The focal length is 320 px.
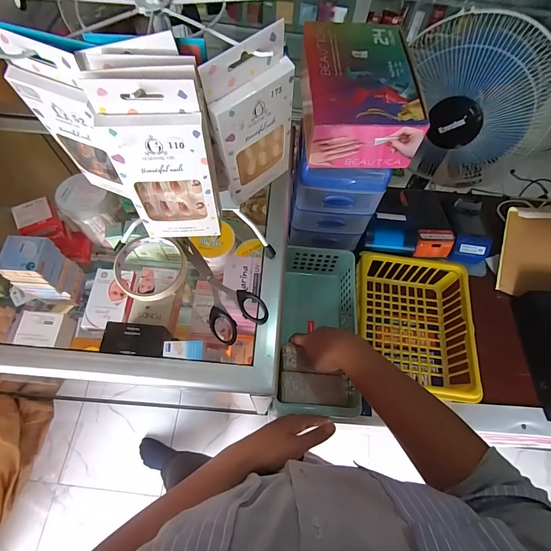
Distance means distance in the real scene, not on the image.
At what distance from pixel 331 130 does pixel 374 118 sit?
5.3 cm

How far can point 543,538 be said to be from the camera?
255mm

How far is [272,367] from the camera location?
360 millimetres

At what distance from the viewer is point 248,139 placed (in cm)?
26.8

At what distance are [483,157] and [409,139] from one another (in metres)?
1.526

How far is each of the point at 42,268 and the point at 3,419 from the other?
3.249 ft

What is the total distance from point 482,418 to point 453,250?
332 mm

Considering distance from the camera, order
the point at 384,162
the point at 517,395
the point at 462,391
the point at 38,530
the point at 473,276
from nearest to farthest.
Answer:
1. the point at 384,162
2. the point at 462,391
3. the point at 517,395
4. the point at 473,276
5. the point at 38,530

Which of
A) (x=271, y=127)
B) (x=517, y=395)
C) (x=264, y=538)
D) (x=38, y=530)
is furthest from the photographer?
(x=38, y=530)

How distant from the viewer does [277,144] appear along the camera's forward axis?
1.009 ft

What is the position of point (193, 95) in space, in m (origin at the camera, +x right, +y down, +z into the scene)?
(-0.052, -0.113, 0.212)

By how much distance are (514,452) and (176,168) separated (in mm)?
1583

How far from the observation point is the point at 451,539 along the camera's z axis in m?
0.200

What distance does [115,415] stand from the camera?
1266mm

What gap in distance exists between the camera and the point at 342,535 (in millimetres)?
208

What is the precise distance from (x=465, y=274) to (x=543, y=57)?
0.517m

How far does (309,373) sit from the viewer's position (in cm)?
52.8

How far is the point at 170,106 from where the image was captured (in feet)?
0.710

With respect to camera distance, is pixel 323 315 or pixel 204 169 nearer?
pixel 204 169

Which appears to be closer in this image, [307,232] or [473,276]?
[307,232]

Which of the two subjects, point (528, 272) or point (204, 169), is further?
point (528, 272)

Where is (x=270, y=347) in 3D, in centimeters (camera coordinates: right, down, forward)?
(-0.6, 8.3, 36.7)

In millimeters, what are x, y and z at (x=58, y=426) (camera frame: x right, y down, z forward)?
(-858, 598, 1230)
